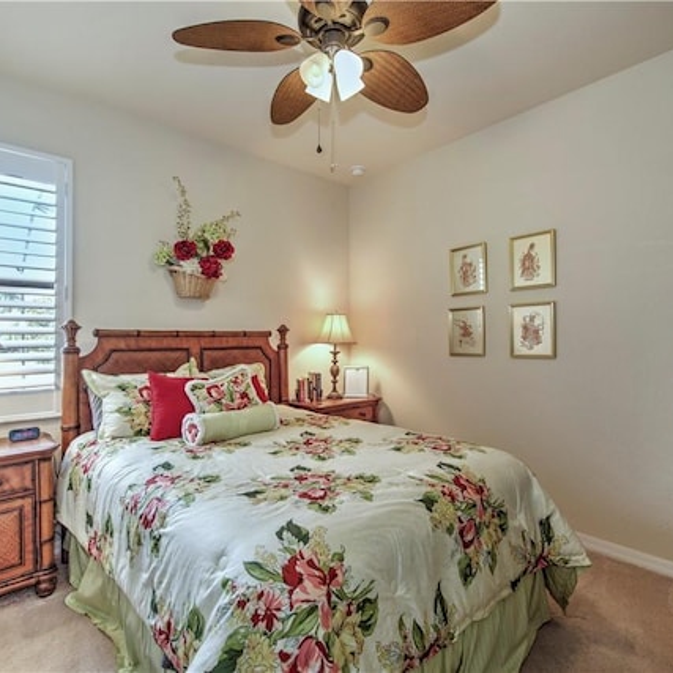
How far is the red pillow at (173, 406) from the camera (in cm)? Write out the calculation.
Endpoints: (164, 374), (165, 440)
True size: about 34.8 cm
Size in pixels = sqrt((165 - 164)^2 + (440 - 374)^2) = 66 px
Focal length: about 440 px
Depth = focal length * true size / size in pixels = 440 * 34.8 / 66 = 232.0 cm
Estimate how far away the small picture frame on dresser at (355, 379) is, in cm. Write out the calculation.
Endpoints: (355, 366), (355, 397)
True size: about 27.4 cm
Size in pixels = 397 - 366 = 31 px
Depth = focal length * true size / size in pixels = 440 * 27.4 / 31 = 388.9 cm
